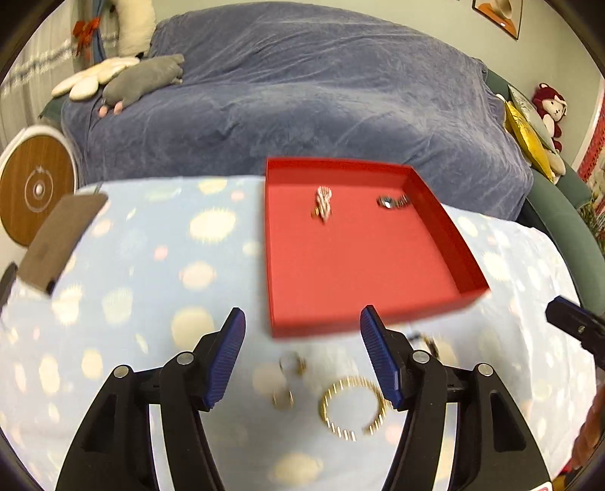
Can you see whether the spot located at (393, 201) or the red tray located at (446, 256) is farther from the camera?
The spot located at (393, 201), I'd say.

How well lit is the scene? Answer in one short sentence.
The scene is brightly and evenly lit.

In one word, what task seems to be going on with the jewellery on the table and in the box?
Sorting

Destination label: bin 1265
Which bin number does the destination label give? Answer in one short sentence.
The label gives bin 1265.

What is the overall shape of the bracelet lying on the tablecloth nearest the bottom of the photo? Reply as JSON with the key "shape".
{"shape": "round"}

